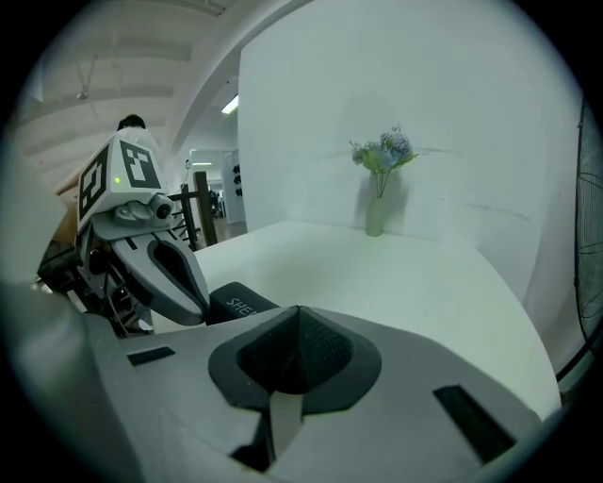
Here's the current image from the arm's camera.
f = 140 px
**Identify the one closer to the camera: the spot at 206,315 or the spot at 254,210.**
spot at 206,315

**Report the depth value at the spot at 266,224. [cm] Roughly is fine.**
84

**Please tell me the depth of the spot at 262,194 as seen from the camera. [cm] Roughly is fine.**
79

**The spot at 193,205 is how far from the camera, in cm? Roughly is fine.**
265

